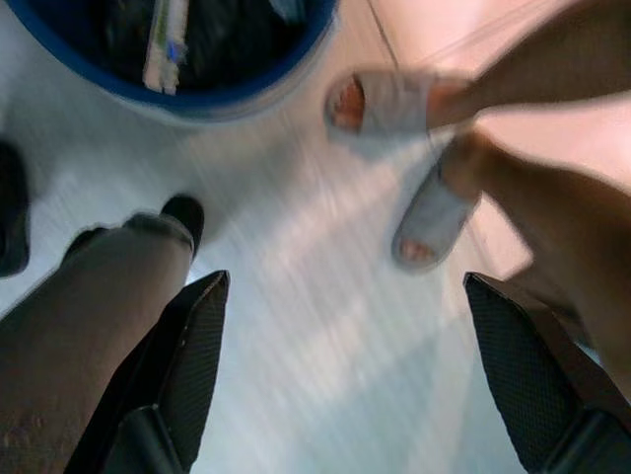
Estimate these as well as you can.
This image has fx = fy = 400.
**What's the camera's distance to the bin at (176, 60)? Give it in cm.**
Approximately 43.8 cm.

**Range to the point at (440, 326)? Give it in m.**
0.698 m from the camera.

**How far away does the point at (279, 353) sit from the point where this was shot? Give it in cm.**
That's 65.7 cm.

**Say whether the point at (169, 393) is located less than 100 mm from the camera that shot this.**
Yes.

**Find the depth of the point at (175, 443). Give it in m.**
Around 0.072 m.

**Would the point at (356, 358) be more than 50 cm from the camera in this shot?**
Yes.

